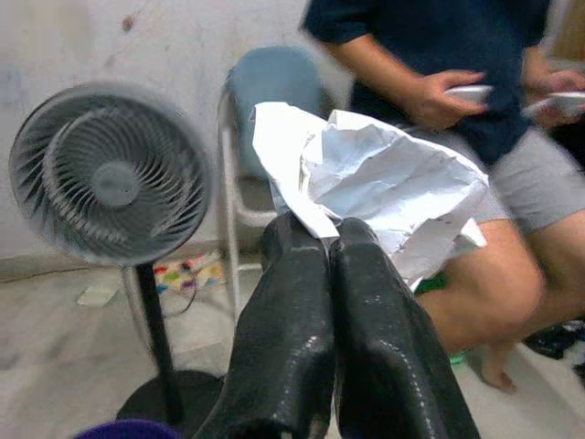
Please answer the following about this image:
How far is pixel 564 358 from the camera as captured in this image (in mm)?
1036

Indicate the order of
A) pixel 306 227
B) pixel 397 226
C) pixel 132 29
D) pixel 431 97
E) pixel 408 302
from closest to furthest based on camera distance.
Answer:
pixel 408 302 < pixel 306 227 < pixel 397 226 < pixel 431 97 < pixel 132 29

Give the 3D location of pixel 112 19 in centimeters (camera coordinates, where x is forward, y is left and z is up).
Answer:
(108.6, 52.3, 57.7)

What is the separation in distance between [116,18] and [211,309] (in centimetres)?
92.4

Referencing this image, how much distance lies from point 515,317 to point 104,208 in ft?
2.054

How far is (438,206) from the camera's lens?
0.105 meters

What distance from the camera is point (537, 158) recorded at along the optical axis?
0.712 meters

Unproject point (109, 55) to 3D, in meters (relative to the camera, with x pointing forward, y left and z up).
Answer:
(1.125, 0.553, 0.490)

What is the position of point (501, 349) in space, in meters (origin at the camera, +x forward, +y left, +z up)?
(0.883, -0.497, -0.314)

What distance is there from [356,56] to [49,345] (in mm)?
1101

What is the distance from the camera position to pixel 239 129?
3.993 ft

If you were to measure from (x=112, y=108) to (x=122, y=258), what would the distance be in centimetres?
21.1

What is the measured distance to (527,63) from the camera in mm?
806

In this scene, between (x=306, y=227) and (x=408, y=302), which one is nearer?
(x=408, y=302)

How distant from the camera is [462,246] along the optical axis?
0.404 ft

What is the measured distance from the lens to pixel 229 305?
1229mm

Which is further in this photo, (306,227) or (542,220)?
(542,220)

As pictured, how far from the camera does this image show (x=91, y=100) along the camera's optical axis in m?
0.482

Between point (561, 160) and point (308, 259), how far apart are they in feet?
2.714

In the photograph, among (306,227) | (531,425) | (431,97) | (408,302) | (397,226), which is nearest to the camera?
(408,302)

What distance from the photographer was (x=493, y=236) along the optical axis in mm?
574

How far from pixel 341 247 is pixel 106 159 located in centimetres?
50.8
